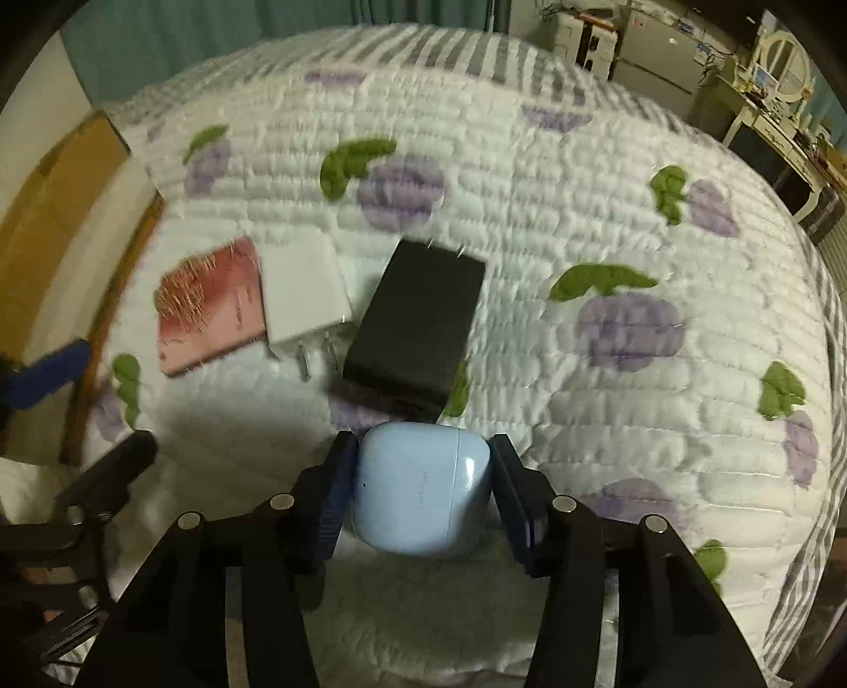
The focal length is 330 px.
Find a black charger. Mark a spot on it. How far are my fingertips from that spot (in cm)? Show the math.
Where the fingertips would meet: pixel (425, 446), depth ≈ 12.9 cm
Black charger: pixel (419, 318), depth ≈ 11.4 cm
Forward = object depth − fingertip depth = 11.4 − 12.9 = -1.5 cm
Right of the fingertips ≈ -0.2 cm
Down from the fingertips ≈ -5.0 cm
Straight-line distance = √(forward² + right² + down²) = √((-1.5)² + (-0.2)² + (-5.0)²) = 5.2 cm
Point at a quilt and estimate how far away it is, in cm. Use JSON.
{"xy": [556, 212], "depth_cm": 15.2}
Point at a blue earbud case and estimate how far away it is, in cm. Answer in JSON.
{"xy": [419, 490], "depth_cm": 10.2}
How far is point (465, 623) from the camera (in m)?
0.084
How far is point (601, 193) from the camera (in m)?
0.145
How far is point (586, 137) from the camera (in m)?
0.145
